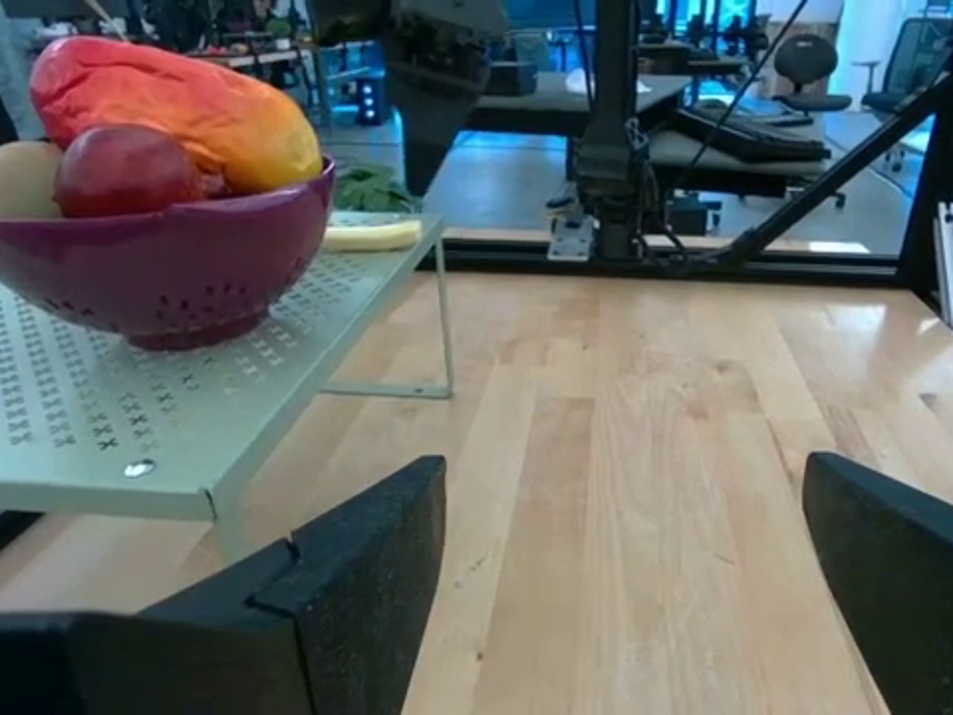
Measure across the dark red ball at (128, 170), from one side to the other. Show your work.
Real size ≈ 3.1 cm
Opposite edges: (125, 126), (131, 213)
Apparent size = √((131 - 125)² + (213 - 126)²) = 87 px
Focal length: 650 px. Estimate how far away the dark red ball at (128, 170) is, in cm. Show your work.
Depth = focal length · real size / apparent size = 650 · 3.1 / 87 = 23.2 cm
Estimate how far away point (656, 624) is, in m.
0.340
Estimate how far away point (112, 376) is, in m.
0.264
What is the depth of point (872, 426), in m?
0.511
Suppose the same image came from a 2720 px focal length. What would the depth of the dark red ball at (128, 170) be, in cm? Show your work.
Depth = focal length · real size / apparent size = 2720 · 3.1 / 87 = 96.9 cm
